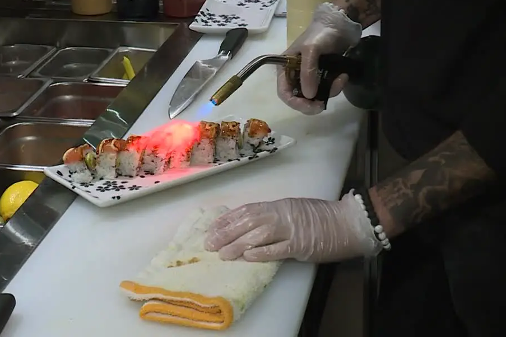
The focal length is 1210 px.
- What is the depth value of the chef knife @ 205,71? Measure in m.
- 1.8 m
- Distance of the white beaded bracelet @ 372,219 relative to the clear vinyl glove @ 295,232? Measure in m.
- 0.1 m
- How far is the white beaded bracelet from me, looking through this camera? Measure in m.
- 1.4 m
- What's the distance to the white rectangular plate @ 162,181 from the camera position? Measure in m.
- 1.5 m
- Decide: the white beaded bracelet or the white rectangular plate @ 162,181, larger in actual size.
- The white rectangular plate
